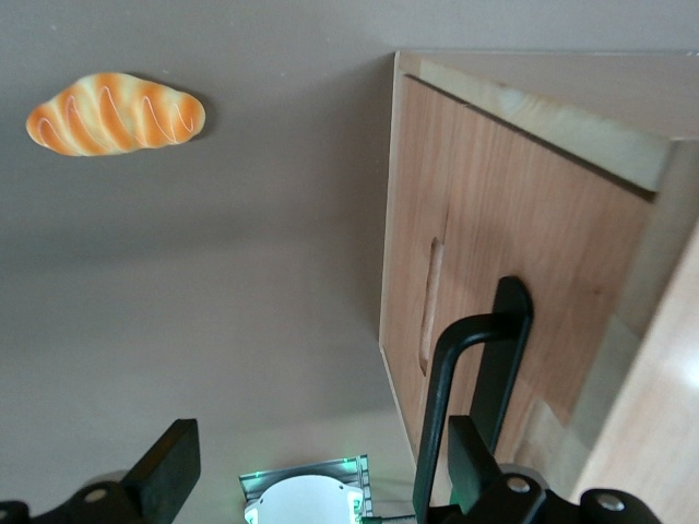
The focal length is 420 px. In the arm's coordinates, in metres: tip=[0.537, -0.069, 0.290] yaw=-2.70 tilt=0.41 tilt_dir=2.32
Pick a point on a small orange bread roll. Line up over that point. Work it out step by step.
Small orange bread roll: pixel (113, 114)
Where the gripper would land: (297, 163)
Offset right in the image: about -0.142 m
Offset up in the image: about 0.060 m
Image right, in the arm's axes = (cos(yaw), sin(yaw)) = (cos(-2.70), sin(-2.70)) = (-0.904, -0.427)
Image up, in the arm's axes = (-sin(yaw), cos(yaw)) = (0.427, -0.904)
Move = offset right * image right + offset up * image up = -0.142 * (-0.904, -0.427) + 0.060 * (0.427, -0.904) = (0.154, 0.006) m
New position = tip + move = (0.537, -0.069) + (0.154, 0.006) = (0.691, -0.063) m
Length of the move = sqrt(0.154^2 + 0.006^2) = 0.154 m
Lined up to begin with (within 0.02 m)? 0.154 >= 0.02, so no
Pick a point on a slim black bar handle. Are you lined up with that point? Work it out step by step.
Slim black bar handle: pixel (504, 330)
Where the gripper would land: (297, 163)
Offset right in the image: about 0.084 m
Offset up in the image: about 0.005 m (as if seen from straight overhead; perspective puts the point's pixel below the landing spot)
Image right, in the arm's axes = (cos(yaw), sin(yaw)) = (cos(-2.70), sin(-2.70)) = (-0.904, -0.427)
Image up, in the arm's axes = (-sin(yaw), cos(yaw)) = (0.427, -0.904)
Move = offset right * image right + offset up * image up = 0.084 * (-0.904, -0.427) + 0.005 * (0.427, -0.904) = (-0.074, -0.040) m
New position = tip + move = (0.537, -0.069) + (-0.074, -0.040) = (0.463, -0.109) m
Length of the move = sqrt((-0.074)^2 + (-0.040)^2) = 0.084 m
Lined up (within 0.02 m)? 0.084 >= 0.02, so no
